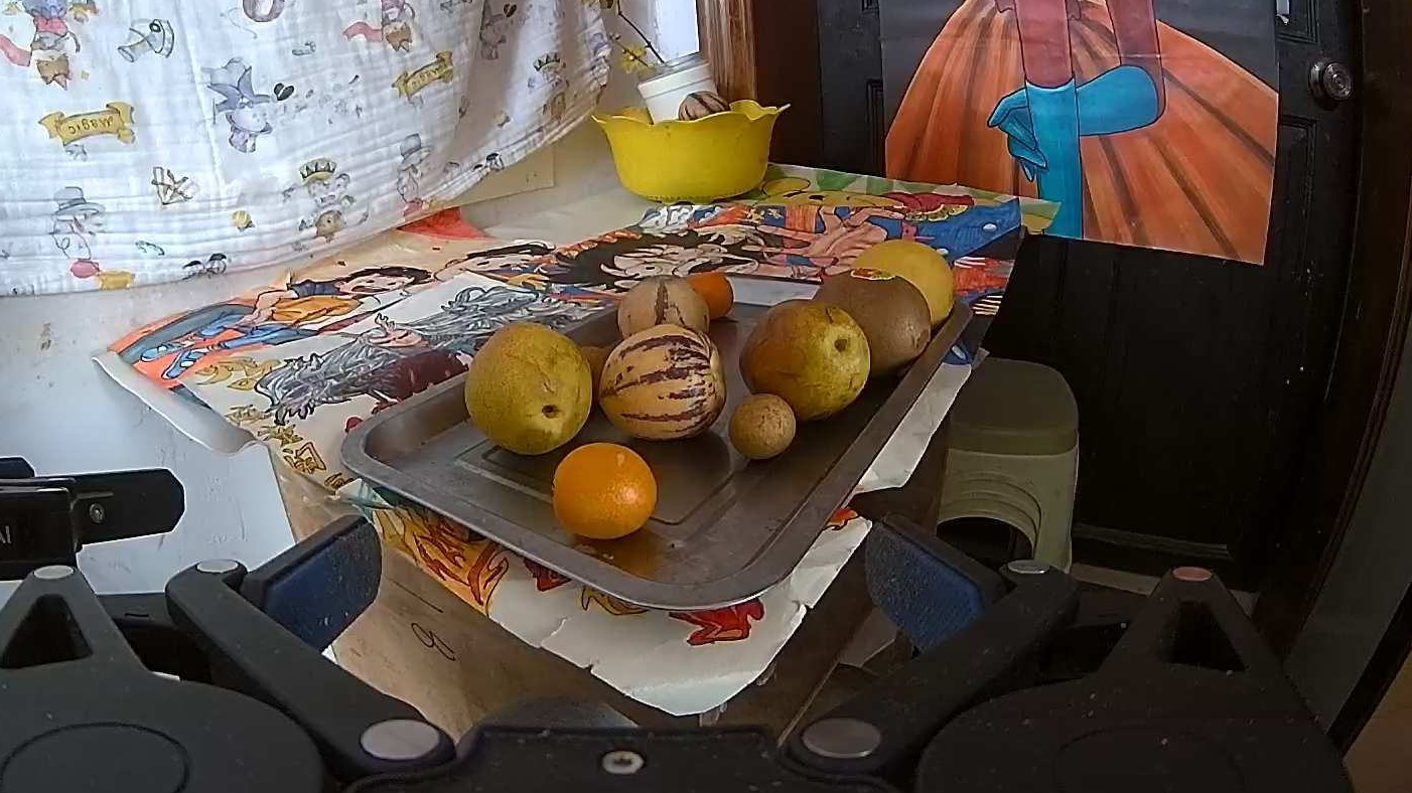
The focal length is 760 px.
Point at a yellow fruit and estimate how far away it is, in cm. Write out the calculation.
Pixel: (527, 394)
Edges: (499, 445), (561, 334)
Size in pixels = sqrt((561 - 499)^2 + (445 - 334)^2) = 127 px
Actual size ≈ 5.1 cm
Distance from the camera = focal length * actual size / size in pixels = 760 * 5.1 / 127 = 30.5 cm
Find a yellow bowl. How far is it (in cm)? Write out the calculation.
Pixel: (712, 158)
Edges: (615, 158), (769, 149)
Size in pixels = sqrt((769 - 615)^2 + (158 - 149)^2) = 154 px
Actual size ≈ 16.8 cm
Distance from the camera = focal length * actual size / size in pixels = 760 * 16.8 / 154 = 82.9 cm
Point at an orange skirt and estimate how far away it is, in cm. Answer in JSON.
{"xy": [1187, 181], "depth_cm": 79.9}
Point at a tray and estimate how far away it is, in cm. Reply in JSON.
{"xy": [728, 530], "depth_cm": 25.3}
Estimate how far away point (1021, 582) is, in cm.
8.1
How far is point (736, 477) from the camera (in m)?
0.285
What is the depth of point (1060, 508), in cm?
81.1
